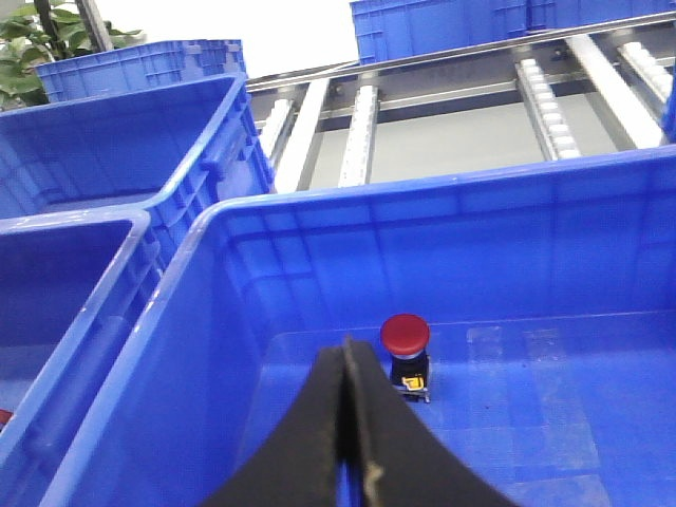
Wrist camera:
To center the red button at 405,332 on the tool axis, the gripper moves 5 cm right and 14 cm down.
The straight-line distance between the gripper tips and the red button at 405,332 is 29 cm.
